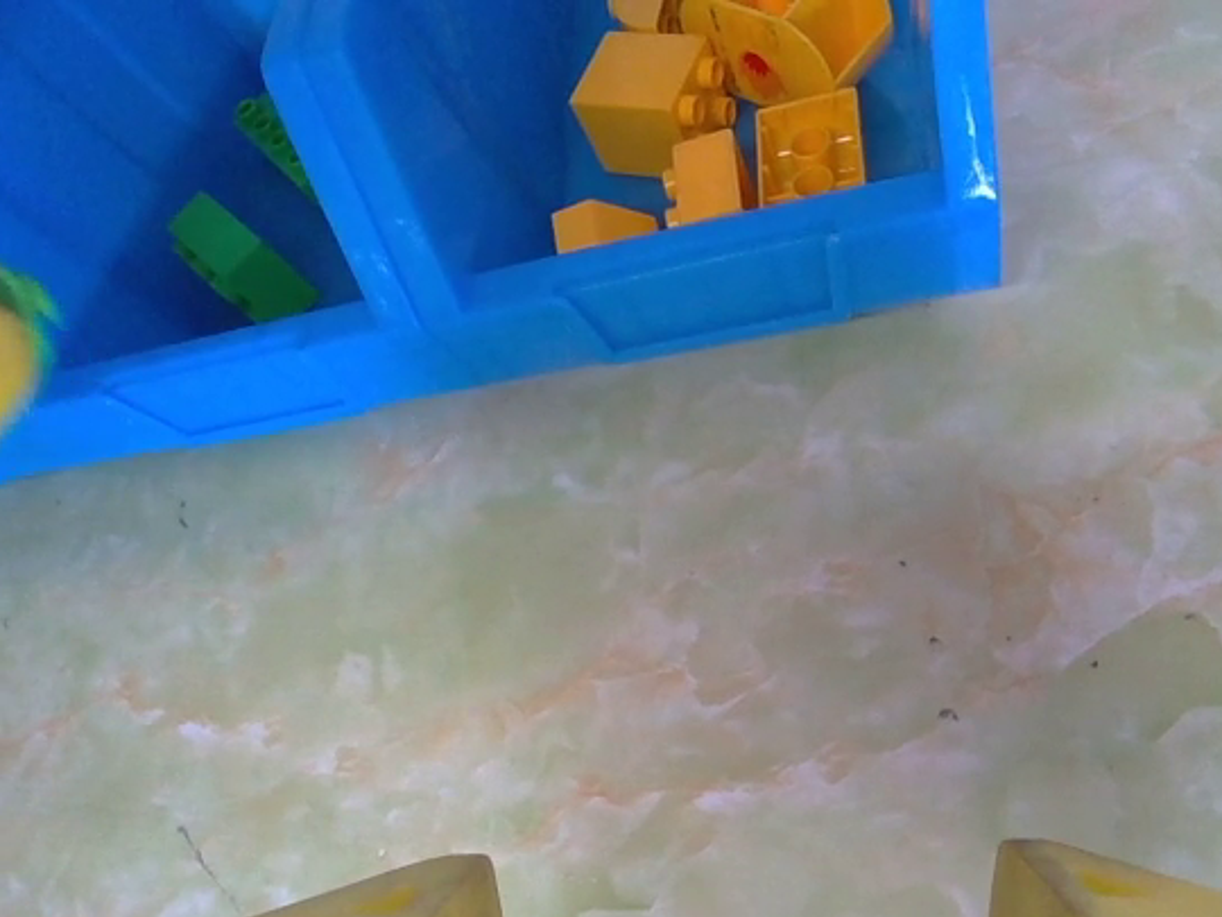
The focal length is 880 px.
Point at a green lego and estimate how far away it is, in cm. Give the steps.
Position in the image: (252, 277)
Endpoints: (217, 292), (261, 240)
Size in pixels = √((261 − 217)² + (292 − 240)²) = 68 px
Physical size ≈ 2.5 cm
Depth = focal length × physical size / size in pixels = 880 × 2.5 / 68 = 32.4 cm
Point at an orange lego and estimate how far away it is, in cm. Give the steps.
Position in the image: (648, 91)
Endpoints: (588, 134), (711, 53)
Size in pixels = √((711 − 588)² + (134 − 53)²) = 147 px
Physical size ≈ 4.8 cm
Depth = focal length × physical size / size in pixels = 880 × 4.8 / 147 = 28.7 cm
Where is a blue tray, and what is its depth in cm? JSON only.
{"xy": [437, 136], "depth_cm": 24.2}
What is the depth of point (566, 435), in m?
0.283
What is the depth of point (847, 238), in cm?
21.4
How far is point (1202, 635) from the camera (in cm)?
21.0
